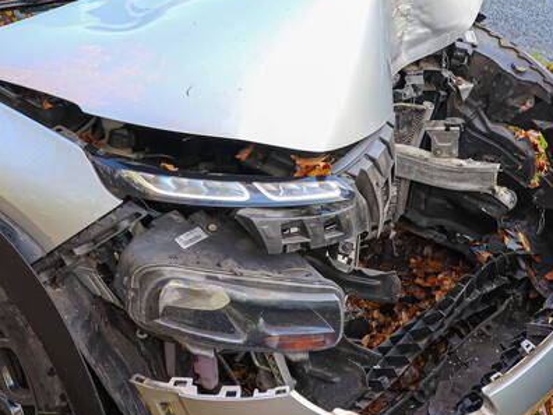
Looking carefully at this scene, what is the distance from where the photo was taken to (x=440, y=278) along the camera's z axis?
138 inches

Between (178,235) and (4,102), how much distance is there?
1.87ft

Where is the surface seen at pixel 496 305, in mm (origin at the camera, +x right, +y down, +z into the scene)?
(675, 296, 3120)

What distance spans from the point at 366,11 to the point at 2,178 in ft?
3.50

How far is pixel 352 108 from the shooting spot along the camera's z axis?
251 centimetres

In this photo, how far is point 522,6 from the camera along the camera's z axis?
579cm

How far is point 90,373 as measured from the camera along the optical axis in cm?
241

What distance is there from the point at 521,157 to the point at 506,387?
1180mm

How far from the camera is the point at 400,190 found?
3147 mm

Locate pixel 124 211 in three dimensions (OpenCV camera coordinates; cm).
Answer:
(-35, 1, 234)

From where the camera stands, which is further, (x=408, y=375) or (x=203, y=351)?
(x=408, y=375)

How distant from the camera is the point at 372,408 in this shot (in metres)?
2.74

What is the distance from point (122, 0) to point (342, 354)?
1.13 m

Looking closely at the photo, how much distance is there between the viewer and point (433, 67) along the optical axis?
3.40m

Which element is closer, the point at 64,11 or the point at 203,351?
the point at 203,351

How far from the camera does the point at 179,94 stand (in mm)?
2385

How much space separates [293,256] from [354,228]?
16 centimetres

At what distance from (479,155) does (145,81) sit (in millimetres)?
1458

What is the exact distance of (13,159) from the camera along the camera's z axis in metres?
2.44

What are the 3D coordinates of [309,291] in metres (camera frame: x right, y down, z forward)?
(0.08, 0.19, 2.34)
